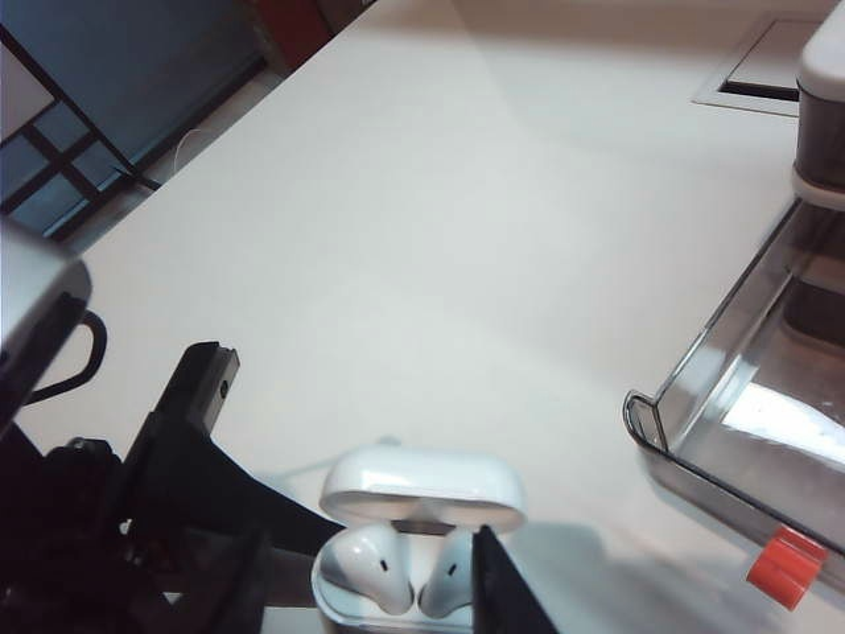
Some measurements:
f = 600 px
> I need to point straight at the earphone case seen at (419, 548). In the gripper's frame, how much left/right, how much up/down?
right: 6 mm, down: 27 mm
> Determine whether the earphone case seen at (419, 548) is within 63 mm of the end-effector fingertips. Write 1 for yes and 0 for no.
1
